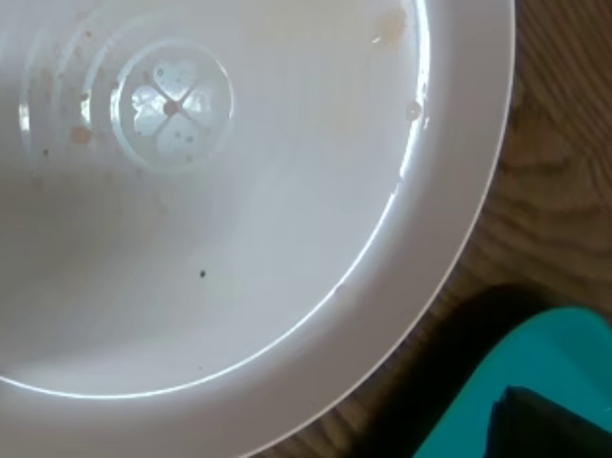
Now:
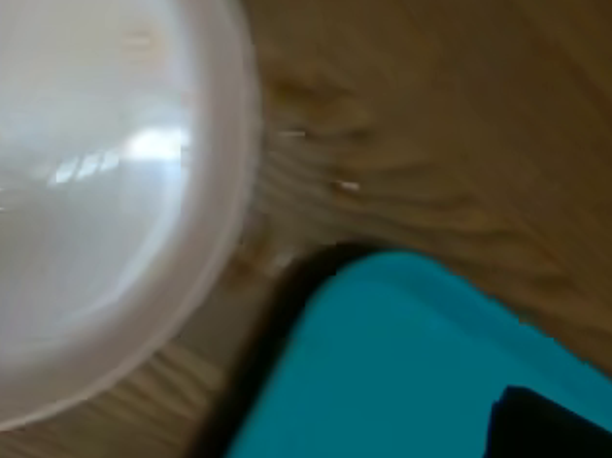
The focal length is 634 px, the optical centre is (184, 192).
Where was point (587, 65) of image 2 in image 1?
out of view
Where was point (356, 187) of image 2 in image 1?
[532, 224]
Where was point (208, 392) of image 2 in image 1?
[350, 435]
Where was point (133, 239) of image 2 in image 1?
[323, 264]
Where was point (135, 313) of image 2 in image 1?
[318, 353]
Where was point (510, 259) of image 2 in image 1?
out of view
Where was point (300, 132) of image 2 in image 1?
[497, 158]
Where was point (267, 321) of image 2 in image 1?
[420, 361]
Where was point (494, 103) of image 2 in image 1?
out of view
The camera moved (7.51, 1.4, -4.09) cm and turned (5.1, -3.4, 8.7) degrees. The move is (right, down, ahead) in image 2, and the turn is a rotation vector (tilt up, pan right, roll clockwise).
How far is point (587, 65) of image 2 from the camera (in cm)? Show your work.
In image 1: out of view, so can't triangulate
Estimated depth ≈ 31.6 cm
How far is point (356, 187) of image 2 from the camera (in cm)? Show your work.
In image 1: (532, 224)
Lens distortion: small
With the camera's turn undone = (532, 224) rotated by (-5.1, 3.4, -8.7) degrees = (590, 225)
Disparity in x = 590 − 356 = 234 px
Pixels from centre = 590 − 184 = 406 px
Depth = (focal length × move right − pixels from centre × move ahead) ÷ disparity = (634 × 7.51 − 406 × (-4.09)) ÷ 234 = (4761.34 − (-1660.54)) ÷ 234 = 6421.88 ÷ 234 = 27.4 cm
